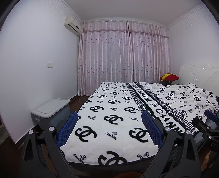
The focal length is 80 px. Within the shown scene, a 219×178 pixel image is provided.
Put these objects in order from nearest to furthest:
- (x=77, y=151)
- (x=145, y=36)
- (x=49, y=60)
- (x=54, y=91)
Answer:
1. (x=77, y=151)
2. (x=49, y=60)
3. (x=54, y=91)
4. (x=145, y=36)

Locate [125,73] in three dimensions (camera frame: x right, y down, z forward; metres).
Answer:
(0.469, -0.470, 2.443)

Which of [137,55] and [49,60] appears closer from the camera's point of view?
[49,60]

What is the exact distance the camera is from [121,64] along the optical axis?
96.14 inches

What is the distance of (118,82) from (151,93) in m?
0.960

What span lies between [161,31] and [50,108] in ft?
12.137

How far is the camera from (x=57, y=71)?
5.115 ft

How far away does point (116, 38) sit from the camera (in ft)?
7.460

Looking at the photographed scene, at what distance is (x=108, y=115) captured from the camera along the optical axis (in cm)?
55.0

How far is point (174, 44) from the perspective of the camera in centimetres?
187.9

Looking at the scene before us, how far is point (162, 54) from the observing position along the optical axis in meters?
2.225

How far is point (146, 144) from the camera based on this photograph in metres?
0.300

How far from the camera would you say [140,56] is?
2.327m

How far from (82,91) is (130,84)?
164.3 centimetres

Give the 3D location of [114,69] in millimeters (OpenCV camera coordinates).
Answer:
(143, -573, 2497)

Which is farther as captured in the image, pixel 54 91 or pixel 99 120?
pixel 54 91

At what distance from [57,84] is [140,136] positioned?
5.985 feet
